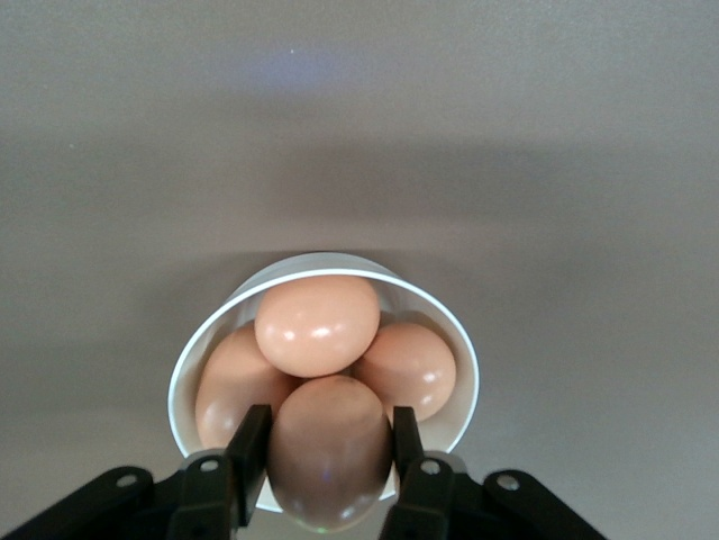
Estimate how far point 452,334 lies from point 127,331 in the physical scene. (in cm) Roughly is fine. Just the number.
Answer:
14
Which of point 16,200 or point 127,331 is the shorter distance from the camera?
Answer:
point 16,200
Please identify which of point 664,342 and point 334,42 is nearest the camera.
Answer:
point 334,42
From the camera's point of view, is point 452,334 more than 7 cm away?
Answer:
Yes
